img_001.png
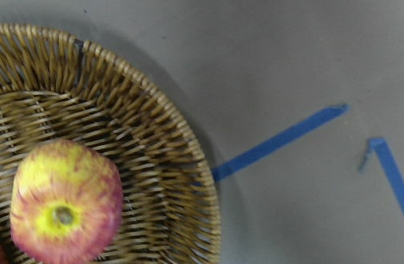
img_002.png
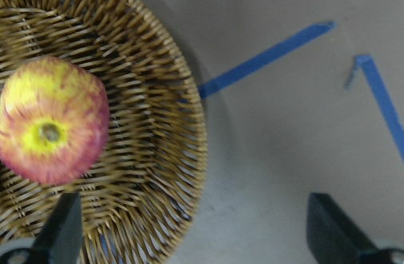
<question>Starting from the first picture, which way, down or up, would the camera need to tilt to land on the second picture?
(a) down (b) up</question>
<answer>a</answer>
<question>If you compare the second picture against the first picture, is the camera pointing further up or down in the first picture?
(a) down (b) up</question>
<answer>b</answer>
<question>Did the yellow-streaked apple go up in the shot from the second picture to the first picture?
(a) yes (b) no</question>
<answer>b</answer>
